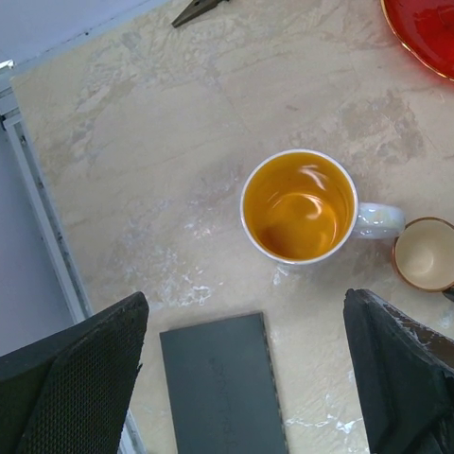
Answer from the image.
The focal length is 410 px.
- A person stands in front of the camera, facing it. Which of their hands, left or right, is nearer to the mug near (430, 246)?
- Left
- After exchanging the two side halves of this picture, would the right half contain the mug?
- No
